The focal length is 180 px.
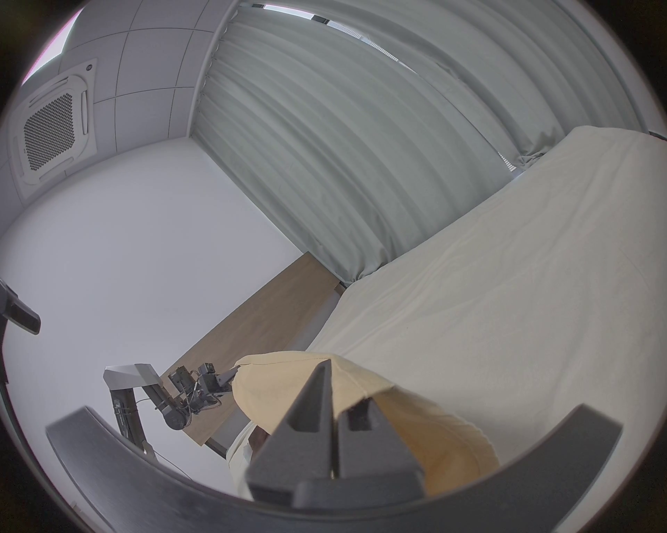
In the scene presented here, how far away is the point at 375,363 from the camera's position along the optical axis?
51.0 cm

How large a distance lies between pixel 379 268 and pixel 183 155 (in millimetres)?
2240

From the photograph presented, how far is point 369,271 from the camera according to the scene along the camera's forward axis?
54.50 inches

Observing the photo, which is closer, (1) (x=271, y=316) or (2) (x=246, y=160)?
(1) (x=271, y=316)

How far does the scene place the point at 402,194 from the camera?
0.996 metres

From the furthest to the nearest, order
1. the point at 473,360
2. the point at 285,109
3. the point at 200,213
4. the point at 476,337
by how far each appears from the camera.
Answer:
the point at 200,213 > the point at 285,109 > the point at 476,337 > the point at 473,360

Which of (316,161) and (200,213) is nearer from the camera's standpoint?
(316,161)

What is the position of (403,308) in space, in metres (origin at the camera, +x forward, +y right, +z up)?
(0.641, 0.266, -0.154)

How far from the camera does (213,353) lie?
81.7 centimetres

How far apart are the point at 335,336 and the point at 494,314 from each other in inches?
28.75

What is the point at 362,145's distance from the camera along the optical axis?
0.930 metres

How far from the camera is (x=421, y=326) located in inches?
19.32

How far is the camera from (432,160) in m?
0.808

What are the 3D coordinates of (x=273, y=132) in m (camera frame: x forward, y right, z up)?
(1.105, -0.442, 0.998)

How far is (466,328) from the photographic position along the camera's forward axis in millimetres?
349

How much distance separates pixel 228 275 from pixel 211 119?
159.3 centimetres

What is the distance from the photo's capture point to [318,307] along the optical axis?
1337 mm

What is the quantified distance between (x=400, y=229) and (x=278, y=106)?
4.019 feet

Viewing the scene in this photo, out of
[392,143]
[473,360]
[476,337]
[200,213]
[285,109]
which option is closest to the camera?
[473,360]

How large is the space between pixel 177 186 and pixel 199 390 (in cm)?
170.4

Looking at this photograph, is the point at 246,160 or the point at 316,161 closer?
the point at 316,161

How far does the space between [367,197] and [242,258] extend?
1.006m

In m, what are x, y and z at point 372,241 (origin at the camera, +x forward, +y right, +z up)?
(1.238, 0.279, 0.179)
